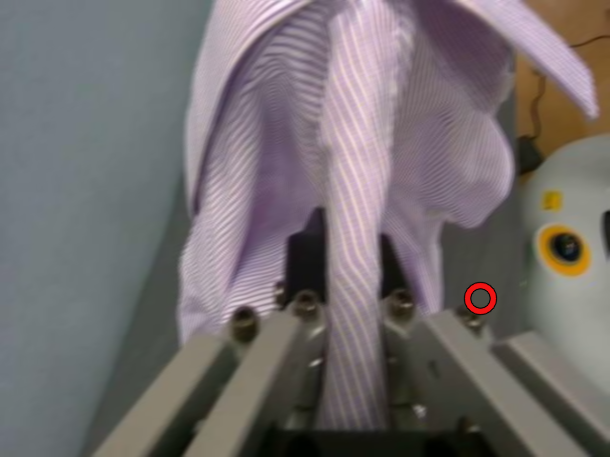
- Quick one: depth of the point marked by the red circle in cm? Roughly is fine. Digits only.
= 41
